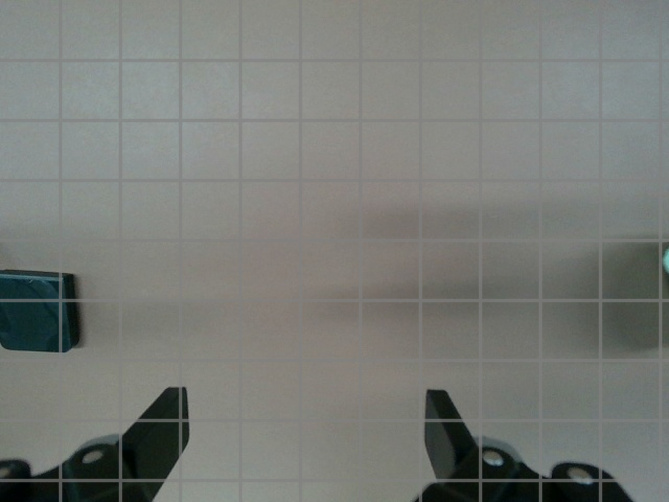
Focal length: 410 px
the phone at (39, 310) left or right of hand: Left
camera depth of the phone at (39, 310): 41 centimeters
